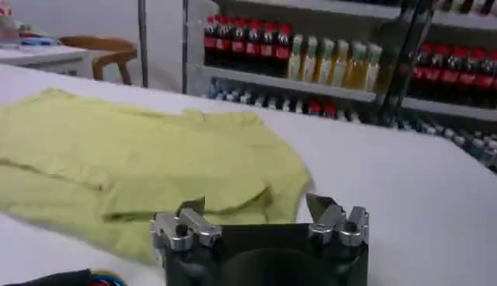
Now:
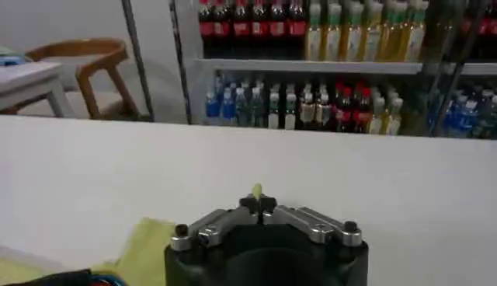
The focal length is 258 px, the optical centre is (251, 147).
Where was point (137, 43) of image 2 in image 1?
[145, 47]
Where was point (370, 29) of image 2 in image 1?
[338, 61]
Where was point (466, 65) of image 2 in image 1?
[405, 99]
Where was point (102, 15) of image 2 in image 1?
[118, 19]
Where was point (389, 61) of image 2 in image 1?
[351, 88]
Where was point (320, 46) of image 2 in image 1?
[298, 69]
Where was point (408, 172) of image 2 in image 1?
[320, 131]
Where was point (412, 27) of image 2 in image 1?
[370, 65]
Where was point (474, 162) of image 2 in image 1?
[360, 133]
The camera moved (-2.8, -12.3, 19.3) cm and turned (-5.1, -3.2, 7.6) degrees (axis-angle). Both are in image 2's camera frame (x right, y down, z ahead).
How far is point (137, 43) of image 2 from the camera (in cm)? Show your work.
Same point in image 1: (145, 47)
Lens distortion: small
With the camera's turn undone = (145, 47) rotated by (5.1, 3.2, -7.6) degrees = (144, 37)
Disparity in x = 144 - 137 = 7 px, too small to triangulate
Depth by eye ~ 170.4 cm
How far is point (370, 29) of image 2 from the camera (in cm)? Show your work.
Same point in image 1: (338, 61)
Lens distortion: small
With the camera's turn undone = (338, 61) rotated by (5.1, 3.2, -7.6) degrees = (343, 20)
Disparity in x = 343 - 370 = -27 px
Pixels from centre = 343 - 251 = 92 px
Depth = (focal length * move right - pixels from centre * move ahead) / disparity = (258 * (-2.8) - 92 * 19.3) / (-27) = (-722.4 - 1775.6) / (-27) = -2498 / (-27) = 92.5 cm
